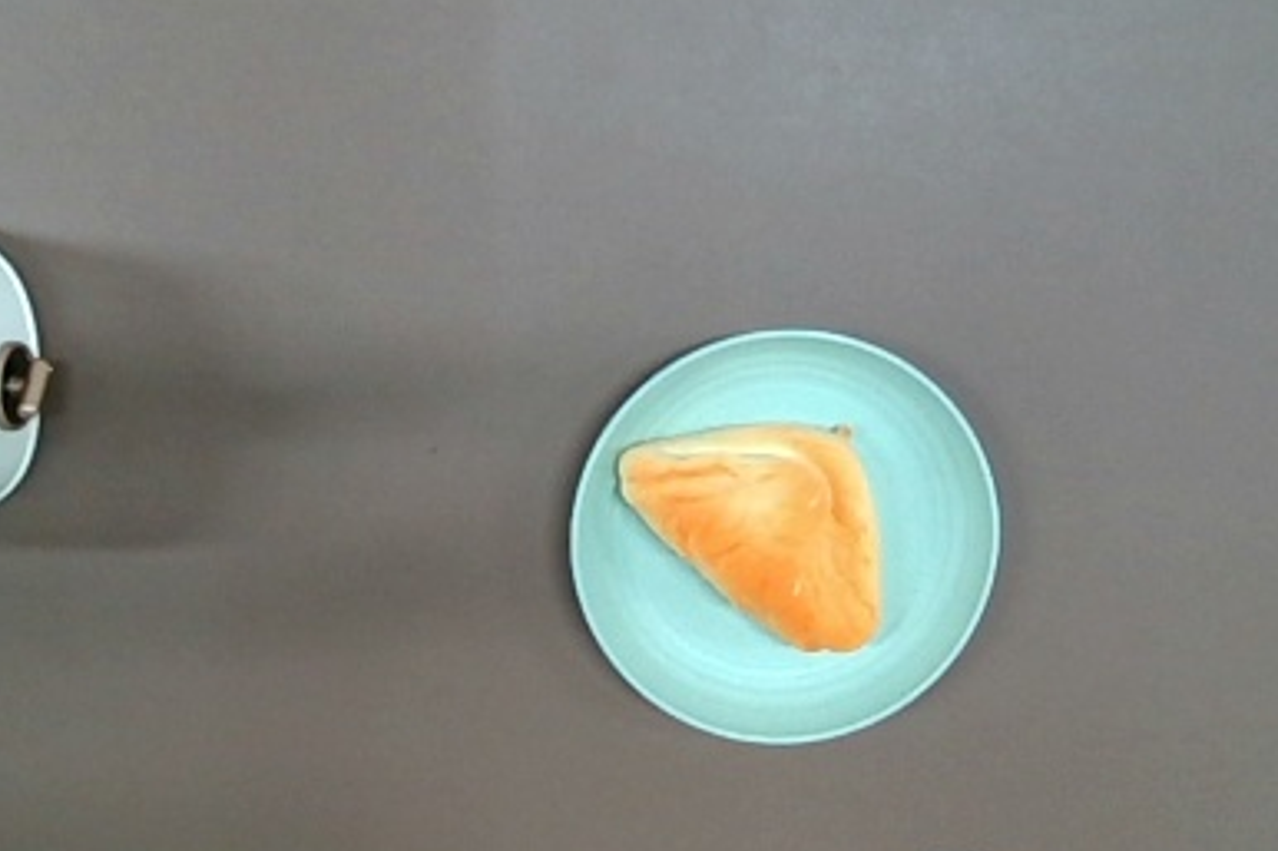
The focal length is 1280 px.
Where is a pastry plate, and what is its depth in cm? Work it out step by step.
Location: (663, 624)
Edges: (571, 538), (998, 538)
Span in the image = 998 - 571 = 427 px
Physical span ≈ 20.0 cm
Depth = focal length × physical span / span in the image = 1280 × 20.0 / 427 = 60.0 cm
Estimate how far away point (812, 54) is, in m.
0.57
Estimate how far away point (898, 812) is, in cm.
64.1
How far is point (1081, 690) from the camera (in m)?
0.63
